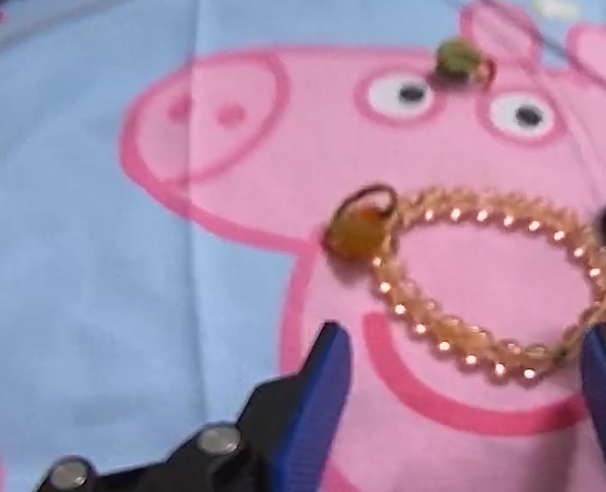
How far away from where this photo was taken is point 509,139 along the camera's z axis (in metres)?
0.167

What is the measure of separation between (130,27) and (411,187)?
159 mm

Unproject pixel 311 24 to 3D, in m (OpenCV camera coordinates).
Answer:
(0.000, -0.094, 0.216)

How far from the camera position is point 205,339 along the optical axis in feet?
0.452

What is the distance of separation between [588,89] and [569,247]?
8.1 centimetres

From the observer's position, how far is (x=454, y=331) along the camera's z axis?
131 millimetres

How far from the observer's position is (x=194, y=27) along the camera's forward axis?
0.730ft

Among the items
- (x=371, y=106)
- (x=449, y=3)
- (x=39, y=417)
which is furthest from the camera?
(x=449, y=3)

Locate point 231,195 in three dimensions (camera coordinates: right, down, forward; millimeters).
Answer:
(-22, -15, 164)

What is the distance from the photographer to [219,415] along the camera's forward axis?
126mm

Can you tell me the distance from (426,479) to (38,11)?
0.291m

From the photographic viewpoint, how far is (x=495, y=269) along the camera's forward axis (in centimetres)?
14.0

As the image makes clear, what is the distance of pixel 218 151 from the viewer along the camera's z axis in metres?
0.176

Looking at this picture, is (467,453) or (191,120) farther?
(191,120)

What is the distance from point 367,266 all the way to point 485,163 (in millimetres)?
54

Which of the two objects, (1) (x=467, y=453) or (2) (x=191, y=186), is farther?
(2) (x=191, y=186)

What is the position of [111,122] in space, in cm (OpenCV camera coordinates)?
(-7.5, -4.4, 19.0)

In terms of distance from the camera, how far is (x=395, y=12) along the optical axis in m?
0.218

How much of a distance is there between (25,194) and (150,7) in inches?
4.59

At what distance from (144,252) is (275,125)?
0.204 feet

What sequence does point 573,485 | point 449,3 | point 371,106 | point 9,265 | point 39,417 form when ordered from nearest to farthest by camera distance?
1. point 573,485
2. point 39,417
3. point 9,265
4. point 371,106
5. point 449,3

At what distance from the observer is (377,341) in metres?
0.133

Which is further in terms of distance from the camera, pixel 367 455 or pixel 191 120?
pixel 191 120
